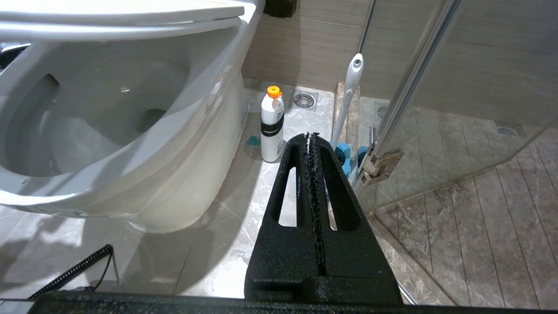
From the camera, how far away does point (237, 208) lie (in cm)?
76.5

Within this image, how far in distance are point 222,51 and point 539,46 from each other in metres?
0.482

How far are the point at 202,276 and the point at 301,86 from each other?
0.728 meters

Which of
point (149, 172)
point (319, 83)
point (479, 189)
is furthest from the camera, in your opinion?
point (319, 83)

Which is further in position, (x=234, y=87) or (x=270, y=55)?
(x=270, y=55)

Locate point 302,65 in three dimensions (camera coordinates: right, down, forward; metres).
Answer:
(0.076, -0.323, 0.989)

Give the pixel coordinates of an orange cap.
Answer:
(273, 91)

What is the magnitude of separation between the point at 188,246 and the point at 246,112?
43.1cm

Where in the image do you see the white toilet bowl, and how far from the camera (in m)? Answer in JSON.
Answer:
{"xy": [109, 109], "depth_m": 0.607}

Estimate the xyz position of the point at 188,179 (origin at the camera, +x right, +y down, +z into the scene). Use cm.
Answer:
(-19.9, 4.8, 60.1)

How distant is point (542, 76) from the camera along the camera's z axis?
0.462 m

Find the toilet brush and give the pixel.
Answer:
[351, 92]

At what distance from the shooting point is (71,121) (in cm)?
53.3

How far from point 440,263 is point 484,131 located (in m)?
0.338

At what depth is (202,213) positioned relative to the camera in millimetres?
745

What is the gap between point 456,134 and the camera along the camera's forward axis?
537 millimetres

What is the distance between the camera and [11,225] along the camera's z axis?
72.4cm

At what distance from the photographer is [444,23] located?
29.7cm

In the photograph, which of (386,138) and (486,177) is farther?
(486,177)

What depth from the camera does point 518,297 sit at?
2.188ft
